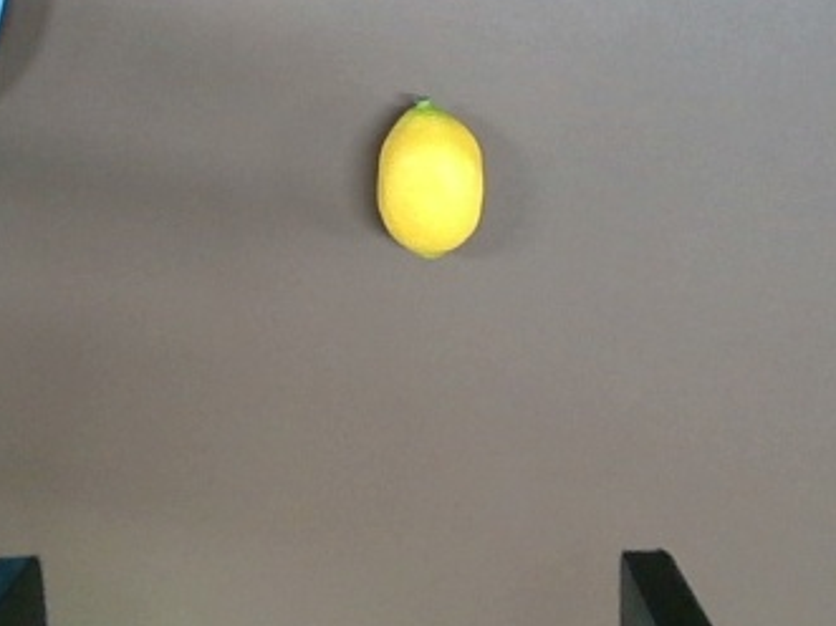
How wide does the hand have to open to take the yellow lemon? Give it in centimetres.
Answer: Probably around 5.9 cm.
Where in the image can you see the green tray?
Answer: I don't see a green tray.
